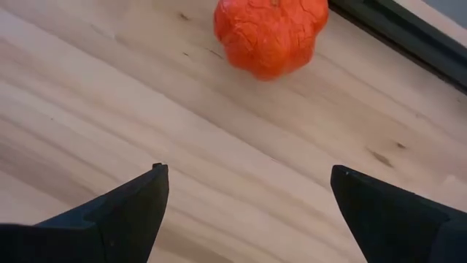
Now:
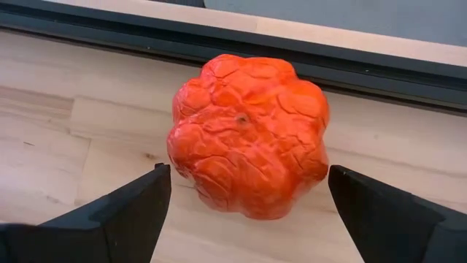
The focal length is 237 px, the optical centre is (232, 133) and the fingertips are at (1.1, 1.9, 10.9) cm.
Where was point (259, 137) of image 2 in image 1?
[281, 19]
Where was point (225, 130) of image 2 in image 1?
[262, 8]
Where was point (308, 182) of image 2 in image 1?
[299, 58]
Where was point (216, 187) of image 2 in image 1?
[245, 42]
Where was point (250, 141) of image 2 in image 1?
[276, 19]
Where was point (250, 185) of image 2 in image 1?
[267, 46]
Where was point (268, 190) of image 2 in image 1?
[276, 52]
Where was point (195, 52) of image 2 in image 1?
out of view
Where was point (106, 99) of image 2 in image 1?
out of view
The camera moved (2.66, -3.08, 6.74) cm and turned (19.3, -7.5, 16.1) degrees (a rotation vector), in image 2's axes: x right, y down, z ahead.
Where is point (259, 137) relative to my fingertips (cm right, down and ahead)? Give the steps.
In image 1: (281, 19)
Lens distortion: small
With the camera's turn undone = (281, 19) rotated by (-19.3, 7.5, -16.1) degrees = (287, 92)
Parallax in y = 92 - 137 = -45 px
Pixels from centre = 92 - 133 = -41 px
Depth = (focal length × move down - pixels from centre × move ahead) / parallax = (237 × (-3.08) - (-41) × 6.74) / (-45) = (-729.96 - (-276.34)) / (-45) = -453.62 / (-45) = 10.1 cm
Right of the camera = (x - centre x) × depth / focal length = (259 - 232) × 10.1 / 237 = 1.2 cm
Down from the camera = (y - centre y) × depth / focal length = (137 - 133) × 10.1 / 237 = 0.2 cm
From the fingertips = (right, down, depth) - fingertips = (1.2, 0.2, 10.1) - (1.1, 1.9, 10.9) = (0.1, -1.7, -0.8) cm
Is that point where the fingertips would close? no
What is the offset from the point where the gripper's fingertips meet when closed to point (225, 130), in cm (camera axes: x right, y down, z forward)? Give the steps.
In image 1: (262, 8)
Lens distortion: small
With the camera's turn undone = (262, 8) rotated by (-19.3, 7.5, -16.1) degrees = (267, 89)
Parallax in x = 267 - 225 = 42 px
Pixels from centre = 267 - 232 = 35 px
Depth = (focal length × move right - pixels from centre × move ahead) / parallax = (237 × 2.66 - 35 × 6.74) / 42 = (630.42 - 235.9) / 42 = 394.52 / 42 = 9.4 cm
Right of the camera = (x - centre x) × depth / focal length = (225 - 232) × 9.4 / 237 = -0.3 cm
Down from the camera = (y - centre y) × depth / focal length = (130 - 133) × 9.4 / 237 = -0.1 cm
From the fingertips = (right, down, depth) - fingertips = (-0.3, -0.1, 9.4) - (1.1, 1.9, 10.9) = (-1.4, -2.0, -1.5) cm
Is that point where the fingertips would close? no
